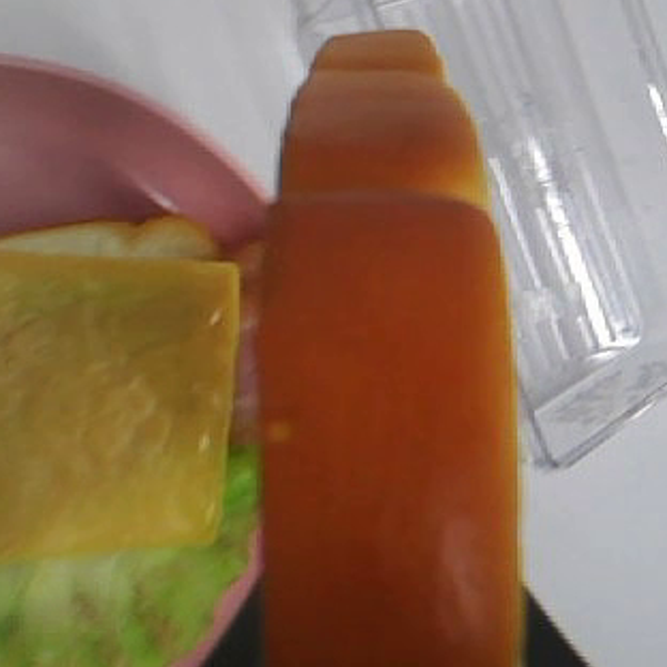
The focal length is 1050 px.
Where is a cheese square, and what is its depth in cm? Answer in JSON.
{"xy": [73, 377], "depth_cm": 28.2}
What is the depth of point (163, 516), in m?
0.294
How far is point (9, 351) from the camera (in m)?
0.273
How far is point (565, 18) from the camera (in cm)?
46.3
